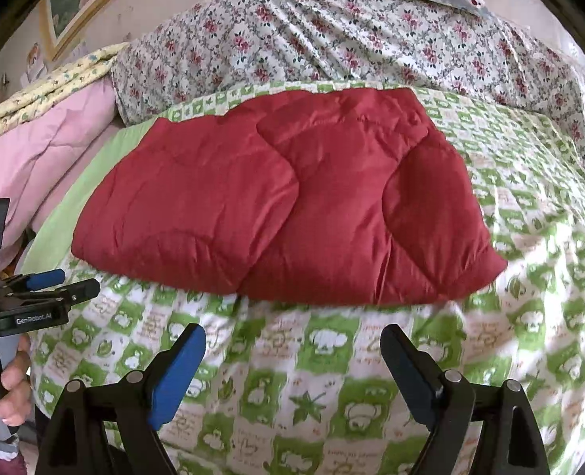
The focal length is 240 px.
Input: What's the camera depth reading for the spot at pixel [467, 179]?
Output: 0.155 m, roughly.
Input: between the spot at pixel [140, 385] and the spot at pixel [303, 343] which is further from camera
Output: That would be the spot at pixel [303, 343].
Input: Check whether the distance from the camera to the spot at pixel [191, 432] exceeds 0.3 m.
Output: no
Input: In this picture, how far from the camera is the spot at pixel [229, 70]?
Output: 0.517 m from the camera.
